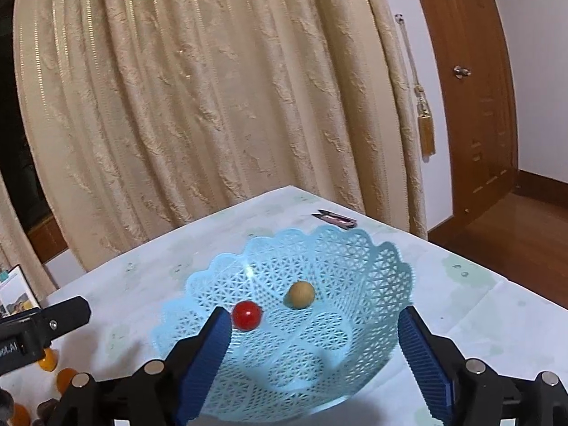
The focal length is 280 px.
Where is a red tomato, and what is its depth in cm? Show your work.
Pixel: (246, 314)
Edge pixels: (242, 331), (250, 300)
Span in pixels = sqrt((250 - 242)**2 + (331 - 300)**2) = 32 px
True span ~ 3.1 cm
Depth = focal length * true span / span in pixels = 280 * 3.1 / 32 = 27.1 cm
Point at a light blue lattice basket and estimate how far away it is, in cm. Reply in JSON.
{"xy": [360, 269], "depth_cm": 25.7}
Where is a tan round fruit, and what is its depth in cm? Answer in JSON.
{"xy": [300, 295], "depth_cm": 25.8}
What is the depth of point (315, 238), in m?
0.293
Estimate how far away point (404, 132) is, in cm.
88.2
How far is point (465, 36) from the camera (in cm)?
111.2
